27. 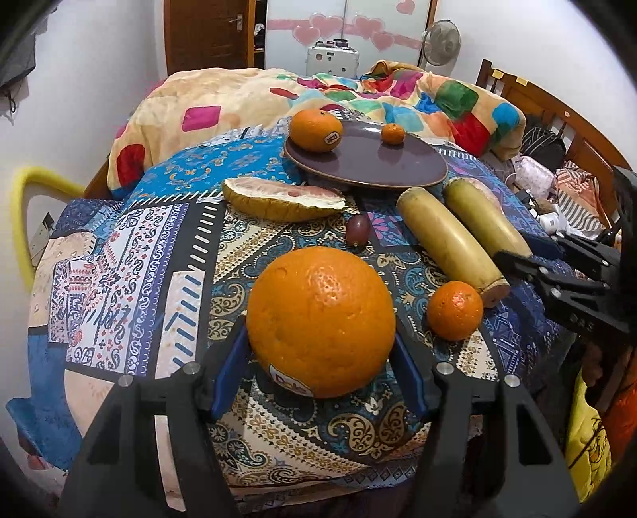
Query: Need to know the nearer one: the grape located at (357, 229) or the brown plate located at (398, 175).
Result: the grape
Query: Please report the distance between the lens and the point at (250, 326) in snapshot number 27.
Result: about 9.7cm
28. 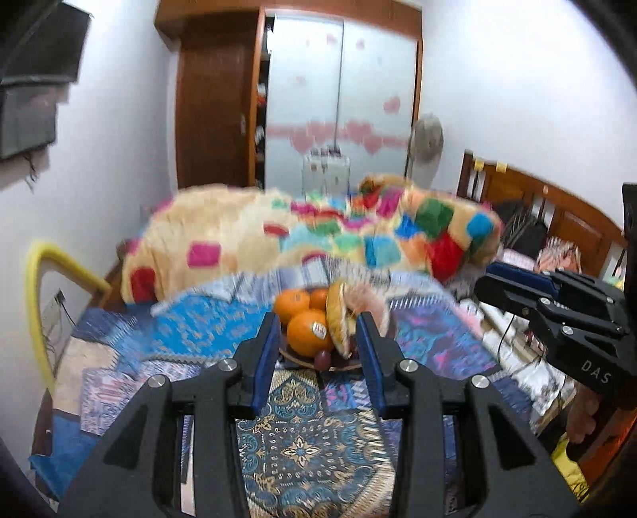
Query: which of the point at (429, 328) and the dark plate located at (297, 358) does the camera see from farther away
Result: the point at (429, 328)
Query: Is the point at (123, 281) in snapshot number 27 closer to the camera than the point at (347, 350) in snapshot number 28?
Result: yes
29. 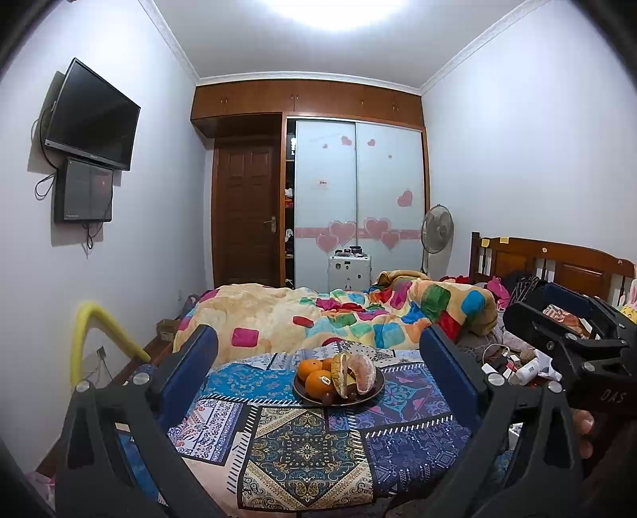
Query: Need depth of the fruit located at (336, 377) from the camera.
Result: about 40.0cm
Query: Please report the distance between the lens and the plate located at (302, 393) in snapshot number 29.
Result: about 43.6cm
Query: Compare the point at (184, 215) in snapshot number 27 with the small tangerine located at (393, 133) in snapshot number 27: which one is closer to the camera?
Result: the point at (184, 215) in snapshot number 27
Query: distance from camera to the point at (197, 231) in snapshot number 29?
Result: about 254.1cm
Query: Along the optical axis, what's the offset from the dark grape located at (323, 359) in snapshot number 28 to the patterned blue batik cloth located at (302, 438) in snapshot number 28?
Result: about -6.3cm
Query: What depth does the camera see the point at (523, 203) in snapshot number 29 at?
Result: about 112.3cm
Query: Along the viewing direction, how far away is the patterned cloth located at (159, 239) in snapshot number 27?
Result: about 17.5cm
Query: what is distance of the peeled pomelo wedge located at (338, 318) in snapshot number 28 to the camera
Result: about 27.9cm
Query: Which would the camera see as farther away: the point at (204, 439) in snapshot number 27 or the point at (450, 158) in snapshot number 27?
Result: the point at (450, 158) in snapshot number 27
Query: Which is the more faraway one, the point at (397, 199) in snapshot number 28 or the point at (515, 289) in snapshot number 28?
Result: the point at (397, 199) in snapshot number 28
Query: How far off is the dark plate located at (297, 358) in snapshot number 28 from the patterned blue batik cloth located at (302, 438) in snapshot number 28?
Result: about 10.7cm
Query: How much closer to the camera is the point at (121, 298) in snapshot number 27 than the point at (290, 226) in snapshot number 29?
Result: 223.8cm
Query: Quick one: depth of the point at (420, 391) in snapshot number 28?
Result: about 6.4cm
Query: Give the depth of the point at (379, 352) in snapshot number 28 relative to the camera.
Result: about 8.7cm
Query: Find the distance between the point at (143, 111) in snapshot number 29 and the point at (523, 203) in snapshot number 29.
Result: about 264.7cm
